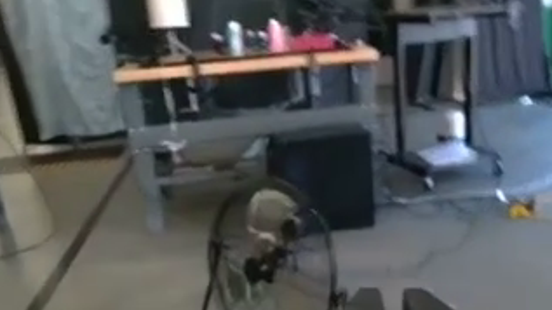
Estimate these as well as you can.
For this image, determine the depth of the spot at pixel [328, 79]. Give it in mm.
about 2772 mm
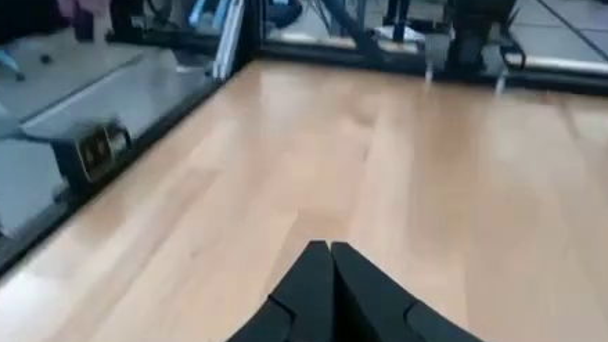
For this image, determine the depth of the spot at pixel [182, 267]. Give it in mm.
about 339 mm
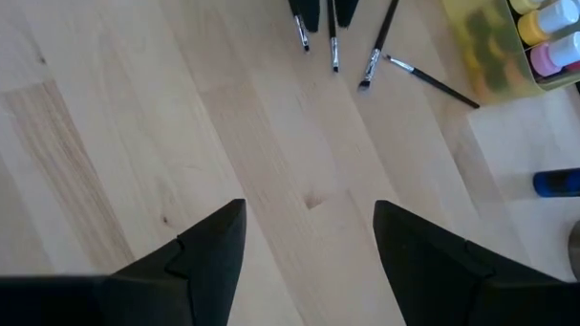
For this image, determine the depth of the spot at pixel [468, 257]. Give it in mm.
about 67 mm
